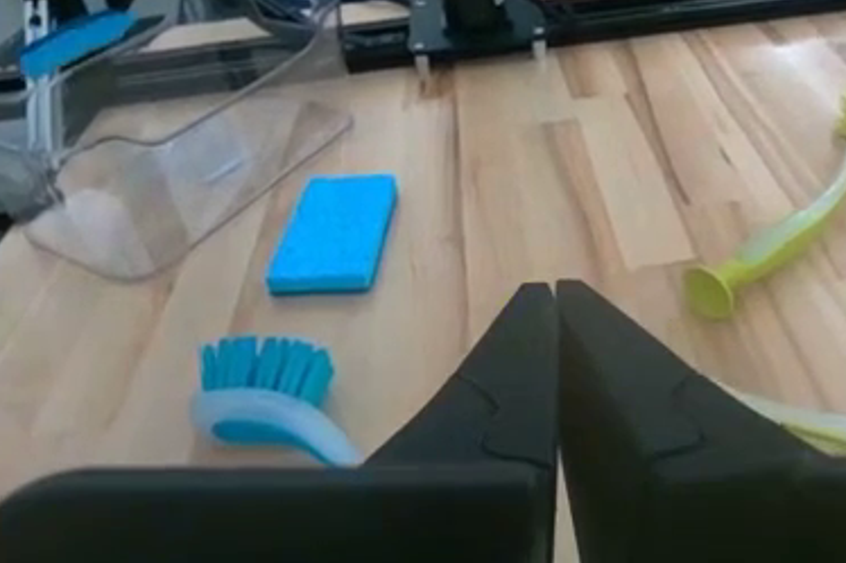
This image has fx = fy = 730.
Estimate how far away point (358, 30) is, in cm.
72.7
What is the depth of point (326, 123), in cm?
58.9
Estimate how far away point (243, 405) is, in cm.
33.8
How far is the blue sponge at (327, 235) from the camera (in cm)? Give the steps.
Real span ≈ 6.6 cm
Edge pixels: (283, 235), (385, 235)
Apparent span = 385 - 283 = 102 px
Distance from the camera = focal length × real span / apparent span = 730 × 6.6 / 102 = 47.2 cm
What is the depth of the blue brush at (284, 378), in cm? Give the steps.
Real span ≈ 4.9 cm
Edge pixels: (273, 443), (291, 341)
Apparent span = √((291 - 273)² + (443 - 341)²) = 104 px
Distance from the camera = focal length × real span / apparent span = 730 × 4.9 / 104 = 34.4 cm
